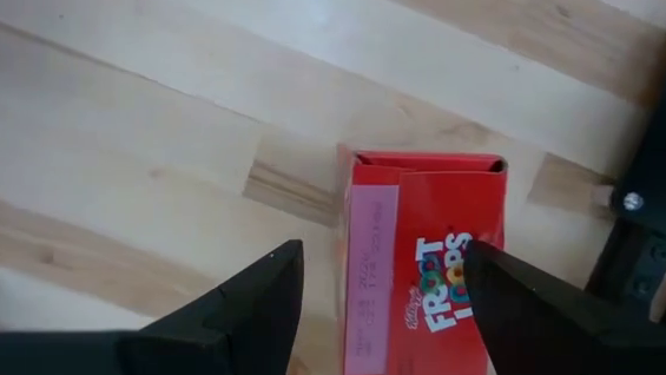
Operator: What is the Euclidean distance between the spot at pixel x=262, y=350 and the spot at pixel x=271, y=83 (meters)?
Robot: ~0.17 meters
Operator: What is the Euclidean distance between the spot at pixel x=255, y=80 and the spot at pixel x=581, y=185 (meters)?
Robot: ~0.20 meters
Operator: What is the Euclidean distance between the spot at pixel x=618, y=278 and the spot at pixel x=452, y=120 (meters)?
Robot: ~0.13 meters
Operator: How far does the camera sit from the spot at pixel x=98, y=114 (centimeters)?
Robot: 22 centimeters, roughly.
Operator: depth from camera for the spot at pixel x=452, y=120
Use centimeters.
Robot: Its depth is about 22 centimeters.
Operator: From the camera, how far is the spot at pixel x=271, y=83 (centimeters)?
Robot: I'd estimate 22 centimeters.
